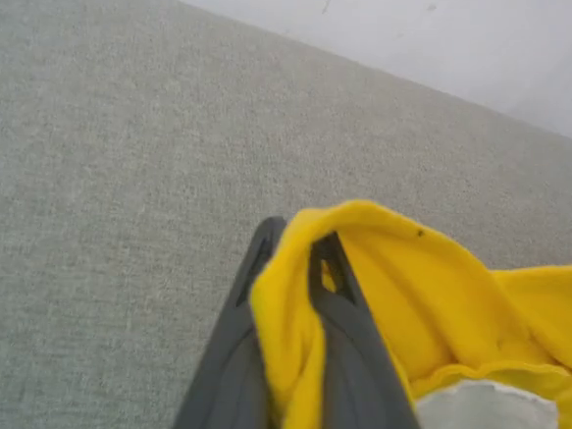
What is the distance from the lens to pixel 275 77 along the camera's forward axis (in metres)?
0.37

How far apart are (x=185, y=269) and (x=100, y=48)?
0.18 metres

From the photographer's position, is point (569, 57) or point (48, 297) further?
point (569, 57)

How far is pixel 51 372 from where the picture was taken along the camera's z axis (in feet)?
0.62

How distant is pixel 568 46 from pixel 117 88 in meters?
0.62

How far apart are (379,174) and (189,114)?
133mm

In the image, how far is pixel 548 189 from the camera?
404 millimetres

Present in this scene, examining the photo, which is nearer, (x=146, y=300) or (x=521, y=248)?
(x=146, y=300)

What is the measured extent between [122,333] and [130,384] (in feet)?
0.07

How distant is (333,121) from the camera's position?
1.165 feet

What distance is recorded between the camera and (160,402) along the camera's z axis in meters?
0.20

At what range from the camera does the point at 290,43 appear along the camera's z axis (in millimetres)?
422

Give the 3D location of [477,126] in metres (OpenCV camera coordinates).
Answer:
(0.178, -0.082, 0.438)

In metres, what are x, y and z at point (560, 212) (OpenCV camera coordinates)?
(0.224, -0.001, 0.386)

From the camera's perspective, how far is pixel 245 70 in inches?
14.28

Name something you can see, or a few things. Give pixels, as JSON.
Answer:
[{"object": "garment", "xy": [373, 281]}]

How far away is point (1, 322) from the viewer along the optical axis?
0.19 m

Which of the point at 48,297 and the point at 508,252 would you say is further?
the point at 508,252
